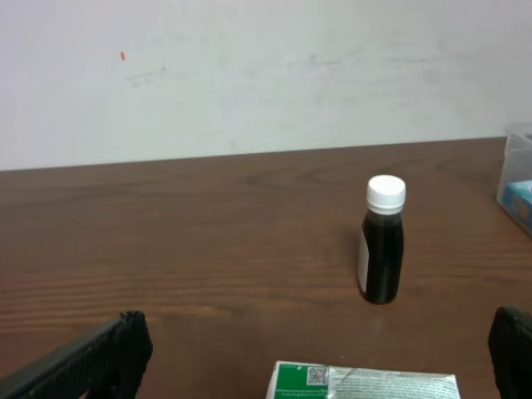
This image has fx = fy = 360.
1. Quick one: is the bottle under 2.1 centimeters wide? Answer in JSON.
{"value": false}
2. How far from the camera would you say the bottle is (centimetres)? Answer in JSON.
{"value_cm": 28.8}
